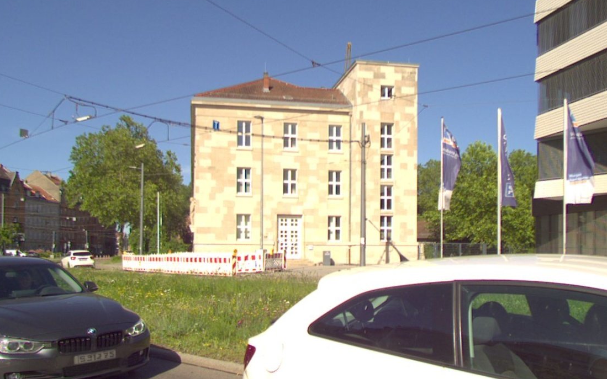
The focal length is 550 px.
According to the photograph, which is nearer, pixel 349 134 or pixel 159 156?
pixel 349 134

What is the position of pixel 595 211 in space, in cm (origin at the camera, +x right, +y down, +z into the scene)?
(1788, 138, 3445)

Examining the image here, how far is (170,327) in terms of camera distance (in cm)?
865

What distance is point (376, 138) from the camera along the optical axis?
43.2 metres

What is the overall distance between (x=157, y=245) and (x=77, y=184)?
17.1m

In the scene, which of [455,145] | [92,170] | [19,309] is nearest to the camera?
[19,309]

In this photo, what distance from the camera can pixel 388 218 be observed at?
42990 millimetres

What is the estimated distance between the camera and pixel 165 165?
228ft

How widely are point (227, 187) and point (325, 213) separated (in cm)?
786

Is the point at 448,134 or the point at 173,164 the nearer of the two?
the point at 448,134

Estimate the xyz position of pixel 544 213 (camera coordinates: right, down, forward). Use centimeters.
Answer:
(1659, 165, 3855)

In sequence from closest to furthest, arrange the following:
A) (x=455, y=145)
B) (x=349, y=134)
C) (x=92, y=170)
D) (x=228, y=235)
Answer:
(x=455, y=145) → (x=228, y=235) → (x=349, y=134) → (x=92, y=170)

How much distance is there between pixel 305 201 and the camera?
141ft

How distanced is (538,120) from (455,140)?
13980 mm

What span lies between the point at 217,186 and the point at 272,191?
4217 mm

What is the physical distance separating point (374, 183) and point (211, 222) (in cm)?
1279

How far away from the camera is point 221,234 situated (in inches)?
1632

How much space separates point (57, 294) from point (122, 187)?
63952 mm

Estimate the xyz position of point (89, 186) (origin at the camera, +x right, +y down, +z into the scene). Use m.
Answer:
(-24.33, -0.32, 61.97)

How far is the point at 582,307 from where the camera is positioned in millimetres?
2424

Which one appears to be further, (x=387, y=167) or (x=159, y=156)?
(x=159, y=156)

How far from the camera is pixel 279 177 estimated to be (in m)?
42.9

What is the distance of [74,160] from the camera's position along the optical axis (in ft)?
209
